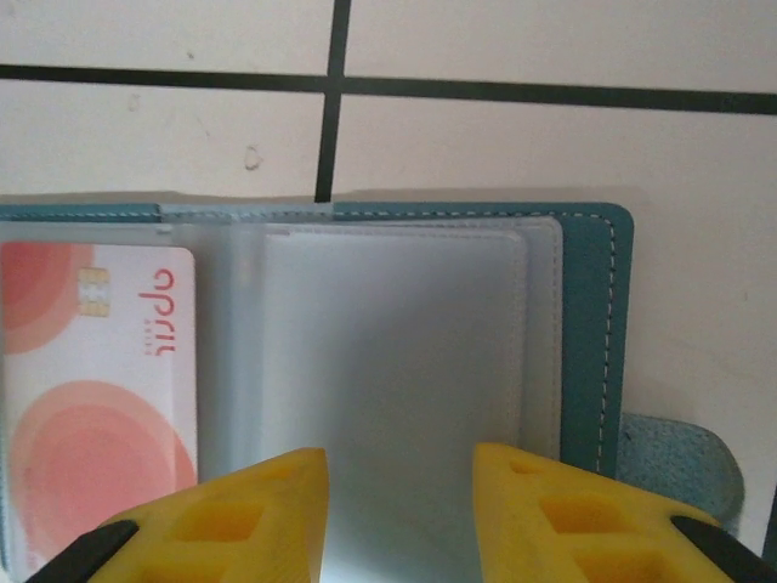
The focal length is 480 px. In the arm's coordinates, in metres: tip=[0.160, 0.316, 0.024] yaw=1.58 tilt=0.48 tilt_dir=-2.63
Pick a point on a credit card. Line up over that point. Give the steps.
Credit card: pixel (98, 407)
Where the gripper would land: (404, 463)
Gap right in the image ≈ -0.073 m
Gap up in the image ≈ 0.009 m
Image right, in the arm's axes = (cos(yaw), sin(yaw)) = (cos(1.58), sin(1.58)) = (-0.009, 1.000)
Image up, in the arm's axes = (-sin(yaw), cos(yaw)) = (-1.000, -0.009)
Move = gap right × image right + gap up × image up = -0.073 × (-0.009, 1.000) + 0.009 × (-1.000, -0.009) = (-0.008, -0.073) m
New position = tip + move = (0.160, 0.316) + (-0.008, -0.073) = (0.152, 0.243) m
Distance to move = √((-0.008)² + (-0.073)²) = 0.073 m
Lined up to begin with (within 0.02 m)? 0.073 ≥ 0.02, so no
